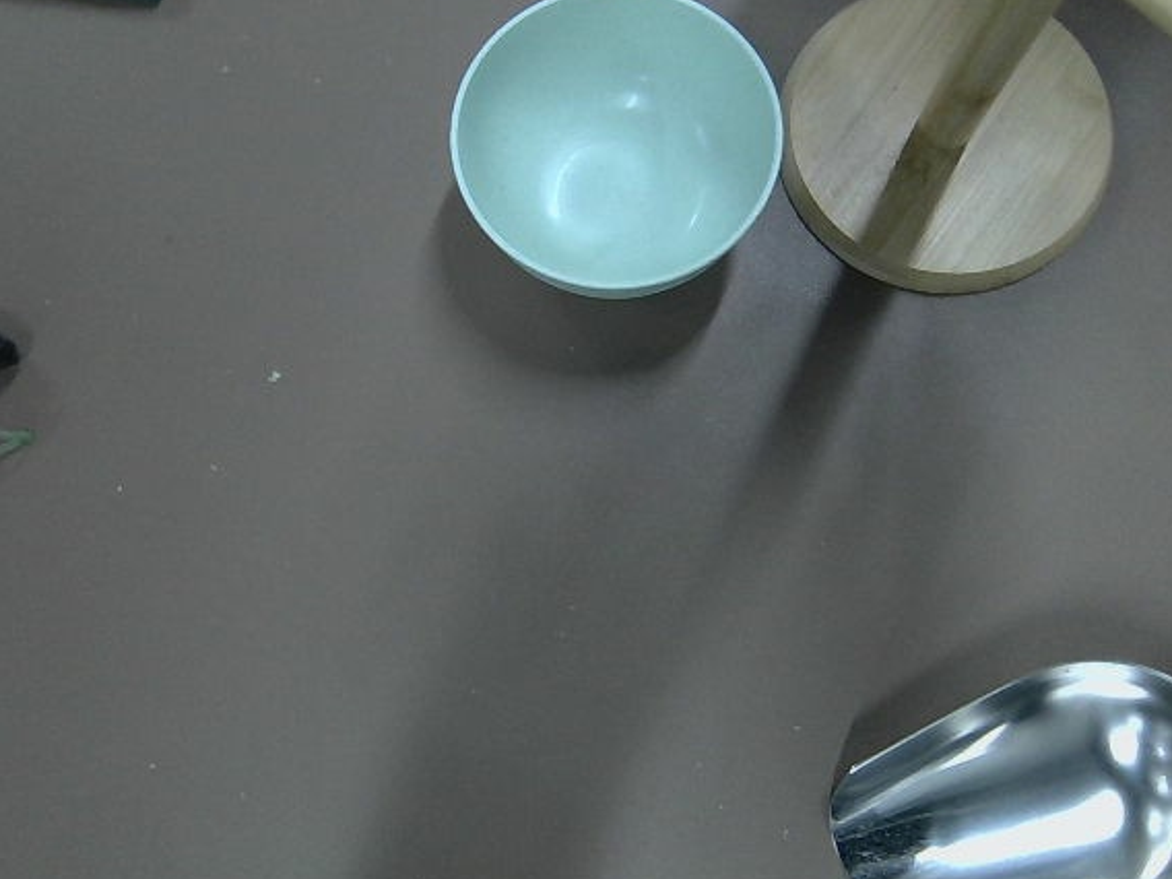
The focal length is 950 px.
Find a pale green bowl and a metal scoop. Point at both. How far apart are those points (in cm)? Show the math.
Pale green bowl: pixel (620, 118), depth ≈ 43.3 cm
Metal scoop: pixel (1073, 803), depth ≈ 37.2 cm
Offset in the image plane ≈ 33.9 cm
Depth offset = 43.3 − 37.2 = 6.1 cm
Distance = √(offset in the image plane² + depth offset²) = √(33.9² + 6.1²) = 34.4 cm
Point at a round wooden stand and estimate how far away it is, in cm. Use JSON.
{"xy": [950, 153], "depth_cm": 42.6}
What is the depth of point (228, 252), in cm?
44.3
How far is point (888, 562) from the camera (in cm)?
40.8
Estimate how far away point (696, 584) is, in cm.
40.9
